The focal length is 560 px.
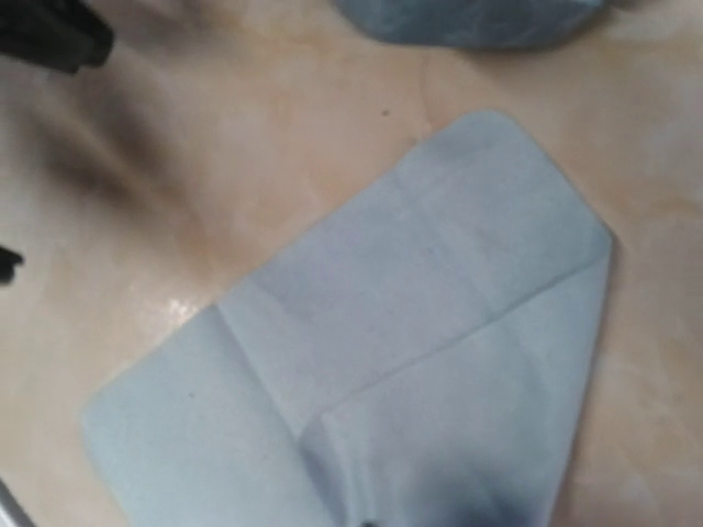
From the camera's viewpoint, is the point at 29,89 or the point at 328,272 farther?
the point at 29,89

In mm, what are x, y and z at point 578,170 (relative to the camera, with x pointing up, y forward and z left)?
(21, 121, -53)

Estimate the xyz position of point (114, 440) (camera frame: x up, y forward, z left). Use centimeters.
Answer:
(-4.7, 13.9, 6.2)

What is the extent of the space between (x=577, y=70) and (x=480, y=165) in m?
0.033

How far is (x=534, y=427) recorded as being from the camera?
0.384 ft

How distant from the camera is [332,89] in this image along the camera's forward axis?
0.445ft

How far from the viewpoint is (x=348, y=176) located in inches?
5.21

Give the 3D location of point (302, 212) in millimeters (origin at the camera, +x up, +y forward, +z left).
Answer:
(12, 134, 10)

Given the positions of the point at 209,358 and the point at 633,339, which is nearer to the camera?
the point at 633,339

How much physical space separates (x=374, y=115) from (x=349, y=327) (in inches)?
2.00

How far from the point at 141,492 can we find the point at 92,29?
0.369ft

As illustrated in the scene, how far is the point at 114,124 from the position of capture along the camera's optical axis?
5.87 inches

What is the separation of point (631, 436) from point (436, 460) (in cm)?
4.4

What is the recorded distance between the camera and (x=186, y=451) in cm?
13.4

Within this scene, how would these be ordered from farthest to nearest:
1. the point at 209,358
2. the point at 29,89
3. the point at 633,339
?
the point at 29,89 > the point at 209,358 > the point at 633,339

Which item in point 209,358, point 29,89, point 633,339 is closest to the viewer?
point 633,339

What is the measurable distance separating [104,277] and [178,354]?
0.031 m

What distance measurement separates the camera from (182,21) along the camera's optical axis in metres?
0.148

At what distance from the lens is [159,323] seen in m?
0.139

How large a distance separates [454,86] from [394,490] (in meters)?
0.095

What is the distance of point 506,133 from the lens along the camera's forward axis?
0.411 feet

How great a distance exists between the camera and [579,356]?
4.60 inches
